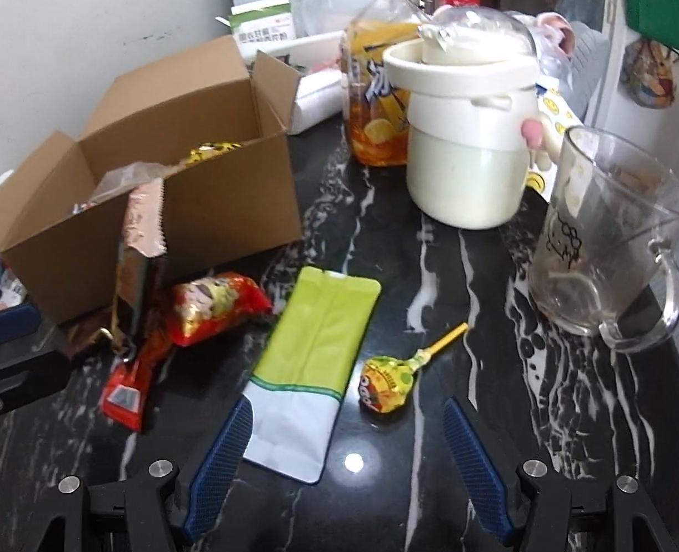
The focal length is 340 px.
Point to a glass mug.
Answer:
[600,240]

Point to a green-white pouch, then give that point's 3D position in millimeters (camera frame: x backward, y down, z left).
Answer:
[311, 357], at (-177, 43, 15)

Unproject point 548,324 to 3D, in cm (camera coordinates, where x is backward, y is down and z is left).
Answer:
(-18.8, 2.9, -13.3)

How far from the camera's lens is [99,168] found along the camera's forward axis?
13.70 inches

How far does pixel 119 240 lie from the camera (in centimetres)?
19.6

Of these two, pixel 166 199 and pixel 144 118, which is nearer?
pixel 166 199

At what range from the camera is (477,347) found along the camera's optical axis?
0.182 metres

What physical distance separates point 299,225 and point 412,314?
0.351 feet

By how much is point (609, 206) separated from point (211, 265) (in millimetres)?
254

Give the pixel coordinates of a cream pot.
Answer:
(467, 140)

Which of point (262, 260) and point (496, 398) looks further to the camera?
point (262, 260)

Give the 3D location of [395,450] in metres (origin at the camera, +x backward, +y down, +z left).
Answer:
(-0.146, 0.082, -0.026)

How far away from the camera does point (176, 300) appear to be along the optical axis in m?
0.174

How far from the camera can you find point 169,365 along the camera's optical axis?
18.8 centimetres

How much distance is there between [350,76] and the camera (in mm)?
272

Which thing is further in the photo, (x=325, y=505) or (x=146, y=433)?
(x=146, y=433)

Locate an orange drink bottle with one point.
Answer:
[378,73]

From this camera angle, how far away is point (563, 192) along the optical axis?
14.7 cm

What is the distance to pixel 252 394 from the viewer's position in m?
0.163

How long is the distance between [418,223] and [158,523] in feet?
0.833

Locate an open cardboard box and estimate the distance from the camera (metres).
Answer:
[222, 212], 0.217 metres

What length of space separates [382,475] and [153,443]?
12.5 cm

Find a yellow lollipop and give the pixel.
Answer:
(389,379)
